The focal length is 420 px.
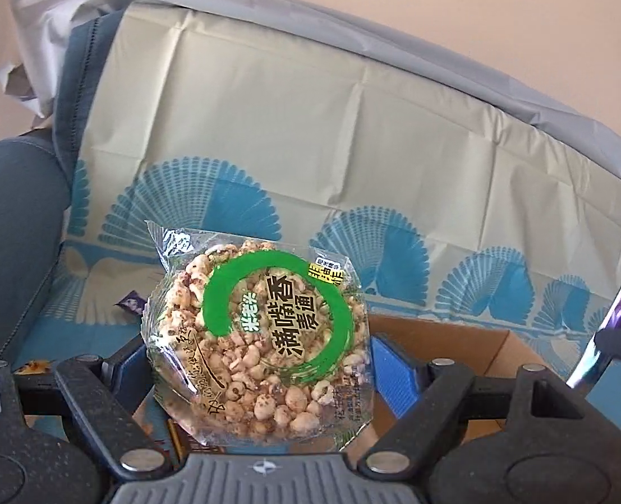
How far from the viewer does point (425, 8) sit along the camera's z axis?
0.786m

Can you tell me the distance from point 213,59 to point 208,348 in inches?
22.51

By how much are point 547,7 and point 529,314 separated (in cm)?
80.9

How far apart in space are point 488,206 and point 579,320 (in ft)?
1.645

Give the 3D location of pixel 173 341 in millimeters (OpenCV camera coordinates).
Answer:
(-43, 29, 124)

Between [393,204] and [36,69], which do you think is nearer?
[36,69]

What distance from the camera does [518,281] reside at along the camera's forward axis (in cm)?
82.4

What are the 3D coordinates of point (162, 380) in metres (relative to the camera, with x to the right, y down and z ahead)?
(-0.044, 0.040, 0.118)

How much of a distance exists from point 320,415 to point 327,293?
0.044 m

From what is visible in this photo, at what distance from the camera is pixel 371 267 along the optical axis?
70.8 cm

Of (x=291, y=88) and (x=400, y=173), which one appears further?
(x=400, y=173)

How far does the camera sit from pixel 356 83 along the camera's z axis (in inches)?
25.98

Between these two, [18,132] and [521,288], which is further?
[521,288]

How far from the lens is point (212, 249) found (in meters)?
0.149

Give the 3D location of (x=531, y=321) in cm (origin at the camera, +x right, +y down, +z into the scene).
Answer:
(51.4, 16.2, 86.0)

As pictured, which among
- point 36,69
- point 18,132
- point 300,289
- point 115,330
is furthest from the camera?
point 18,132

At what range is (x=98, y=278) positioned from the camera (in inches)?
21.05

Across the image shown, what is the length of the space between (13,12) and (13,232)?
0.460 meters

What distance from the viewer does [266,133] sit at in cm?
62.3

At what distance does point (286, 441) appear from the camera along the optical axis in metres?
0.125

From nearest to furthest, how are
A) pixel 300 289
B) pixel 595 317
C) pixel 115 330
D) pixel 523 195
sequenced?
1. pixel 300 289
2. pixel 115 330
3. pixel 523 195
4. pixel 595 317

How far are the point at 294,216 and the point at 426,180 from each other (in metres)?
0.260

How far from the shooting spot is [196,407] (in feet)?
0.391
